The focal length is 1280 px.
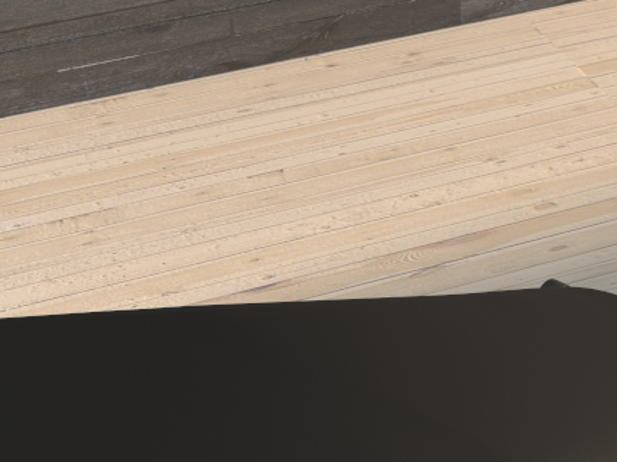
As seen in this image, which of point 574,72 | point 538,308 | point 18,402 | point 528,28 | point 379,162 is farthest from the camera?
point 528,28

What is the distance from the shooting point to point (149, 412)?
769 millimetres

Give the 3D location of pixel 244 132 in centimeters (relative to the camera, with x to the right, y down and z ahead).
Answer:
(-11, -17, 219)

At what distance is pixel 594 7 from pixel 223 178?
89 cm

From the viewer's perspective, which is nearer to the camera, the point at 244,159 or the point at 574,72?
the point at 244,159

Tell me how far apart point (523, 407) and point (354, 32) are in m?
1.50

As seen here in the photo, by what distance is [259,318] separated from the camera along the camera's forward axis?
1.02 metres

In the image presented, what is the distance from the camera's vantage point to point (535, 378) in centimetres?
109

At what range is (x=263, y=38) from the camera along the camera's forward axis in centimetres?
235

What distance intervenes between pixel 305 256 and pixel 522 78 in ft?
2.08

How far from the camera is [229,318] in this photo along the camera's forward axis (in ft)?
3.26

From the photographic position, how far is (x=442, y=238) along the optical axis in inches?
75.1

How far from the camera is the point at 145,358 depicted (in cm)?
86

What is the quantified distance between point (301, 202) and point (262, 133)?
224 mm

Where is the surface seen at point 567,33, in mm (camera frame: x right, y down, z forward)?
(493, -376, 2414)

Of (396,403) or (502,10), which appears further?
(502,10)

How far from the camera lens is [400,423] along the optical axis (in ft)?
2.87

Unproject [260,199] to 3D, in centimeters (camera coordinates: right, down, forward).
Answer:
(-7, -5, 202)

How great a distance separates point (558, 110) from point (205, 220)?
650 millimetres

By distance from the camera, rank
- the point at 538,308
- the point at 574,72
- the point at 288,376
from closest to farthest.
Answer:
the point at 288,376 < the point at 538,308 < the point at 574,72

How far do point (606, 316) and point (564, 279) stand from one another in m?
0.38

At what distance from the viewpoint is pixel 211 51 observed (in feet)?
7.66

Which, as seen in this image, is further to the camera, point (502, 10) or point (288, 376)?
point (502, 10)
